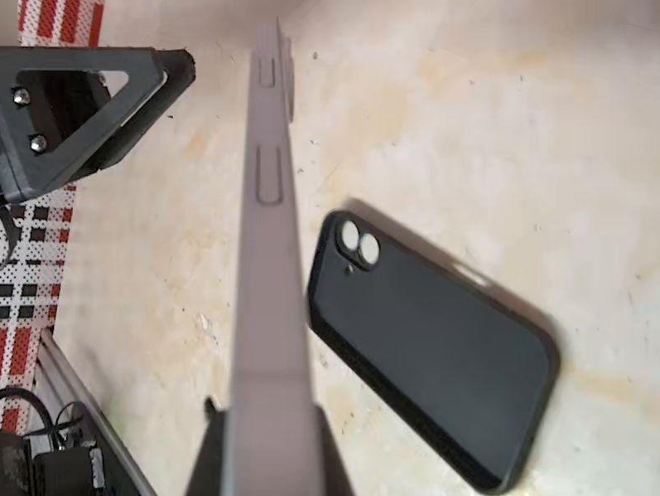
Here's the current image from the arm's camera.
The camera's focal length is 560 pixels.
How far into the scene is the spot at [604, 396], counting from the camera?
A: 1037 mm
B: 242 mm
C: 501 mm
D: 2147 mm
B
Which is nearer to the camera, would you say: the phone @ [269, 253] or the spot at [527, 254]?
A: the phone @ [269, 253]
B: the spot at [527, 254]
A
Depth of the spot at [79, 65] from the viewer?
A: 117 mm
B: 232 mm
C: 463 mm
D: 59 mm
B
Estimate how far from the lens the spot at [199, 430] is.
A: 475 mm
B: 1096 mm
C: 722 mm
A
Please report the distance between the lens and the spot at [65, 430].
A: 676 mm
B: 1437 mm
C: 318 mm
A
Work out how far the spot at [199, 430] is from the phone @ [269, 253].
A: 436 mm
B: 287 mm
C: 190 mm
A
